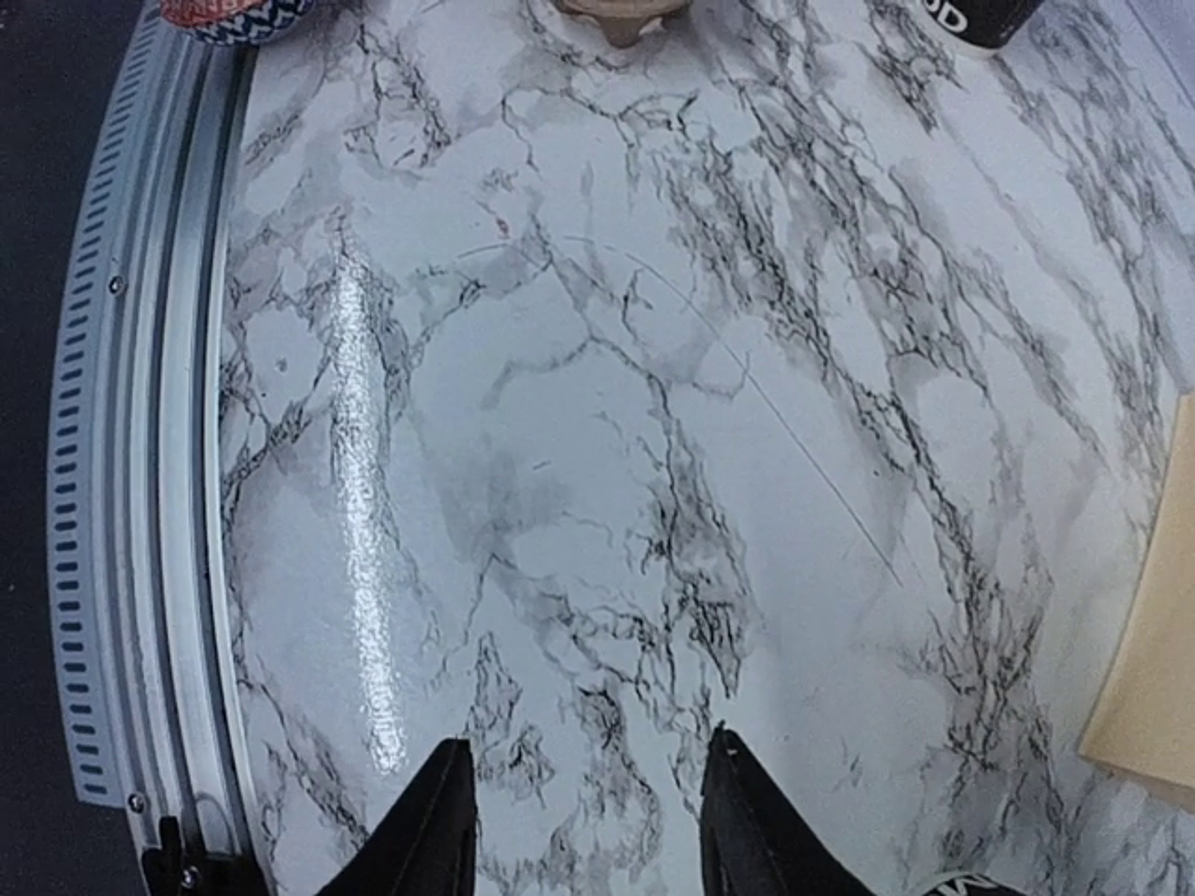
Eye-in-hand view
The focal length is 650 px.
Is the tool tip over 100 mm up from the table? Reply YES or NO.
YES

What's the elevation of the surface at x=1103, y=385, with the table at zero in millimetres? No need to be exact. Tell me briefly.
Measured up from the table, the surface at x=1103, y=385 is at 0 mm.

